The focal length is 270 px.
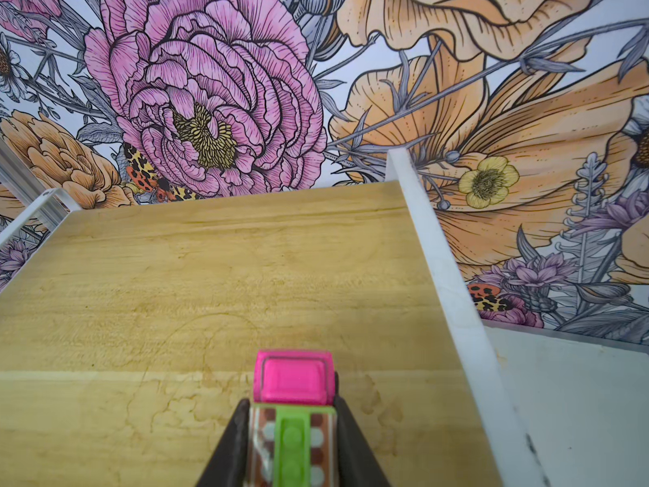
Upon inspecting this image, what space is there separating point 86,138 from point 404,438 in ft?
1.989

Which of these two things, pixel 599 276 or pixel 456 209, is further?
pixel 599 276

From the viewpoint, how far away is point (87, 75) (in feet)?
1.181

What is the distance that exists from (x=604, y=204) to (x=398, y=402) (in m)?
0.378

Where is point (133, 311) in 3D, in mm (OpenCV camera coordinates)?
(-116, 39, 151)

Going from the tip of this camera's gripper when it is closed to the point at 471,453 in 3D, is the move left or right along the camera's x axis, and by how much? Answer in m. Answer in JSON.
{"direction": "right", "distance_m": 0.066}

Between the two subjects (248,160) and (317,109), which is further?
(248,160)

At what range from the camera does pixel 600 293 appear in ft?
1.436

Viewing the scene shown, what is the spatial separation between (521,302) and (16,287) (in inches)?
24.63

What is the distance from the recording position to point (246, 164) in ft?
1.340

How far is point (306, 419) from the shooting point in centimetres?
7.2

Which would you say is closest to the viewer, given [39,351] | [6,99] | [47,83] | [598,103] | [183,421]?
[183,421]

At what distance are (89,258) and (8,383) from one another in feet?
0.279

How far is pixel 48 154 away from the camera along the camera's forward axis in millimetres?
478

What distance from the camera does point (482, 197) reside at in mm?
372

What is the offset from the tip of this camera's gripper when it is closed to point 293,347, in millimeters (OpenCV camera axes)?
(-4, -6, 42)

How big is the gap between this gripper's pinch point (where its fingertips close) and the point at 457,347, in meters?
0.065

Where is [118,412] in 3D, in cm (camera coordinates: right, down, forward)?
(-9.7, 7.5, 11.4)

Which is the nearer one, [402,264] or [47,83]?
[402,264]

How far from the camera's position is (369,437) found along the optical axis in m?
0.107

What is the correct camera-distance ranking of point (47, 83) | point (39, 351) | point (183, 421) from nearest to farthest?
1. point (183, 421)
2. point (39, 351)
3. point (47, 83)

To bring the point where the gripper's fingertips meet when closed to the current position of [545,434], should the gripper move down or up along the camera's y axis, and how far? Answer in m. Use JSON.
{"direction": "down", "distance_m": 0.186}

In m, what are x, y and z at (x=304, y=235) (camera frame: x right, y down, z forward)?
(-0.015, -0.004, 0.187)

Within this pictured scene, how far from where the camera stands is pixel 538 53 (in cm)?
27.2

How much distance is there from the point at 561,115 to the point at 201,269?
0.357 meters

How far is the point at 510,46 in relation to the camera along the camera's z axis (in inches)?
10.71

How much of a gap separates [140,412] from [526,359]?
0.535m
